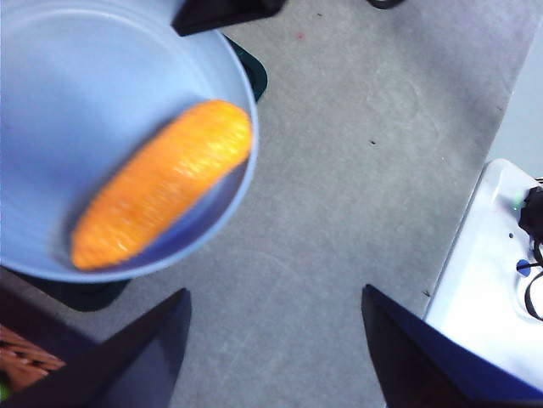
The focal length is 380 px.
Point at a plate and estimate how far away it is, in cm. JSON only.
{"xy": [77, 94], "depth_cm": 23.7}
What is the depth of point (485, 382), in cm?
7.1
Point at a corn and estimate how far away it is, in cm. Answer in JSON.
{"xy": [162, 182], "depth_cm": 23.7}
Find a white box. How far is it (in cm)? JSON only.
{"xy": [488, 281], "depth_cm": 40.9}
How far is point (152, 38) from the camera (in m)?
0.257
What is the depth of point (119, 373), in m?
0.077
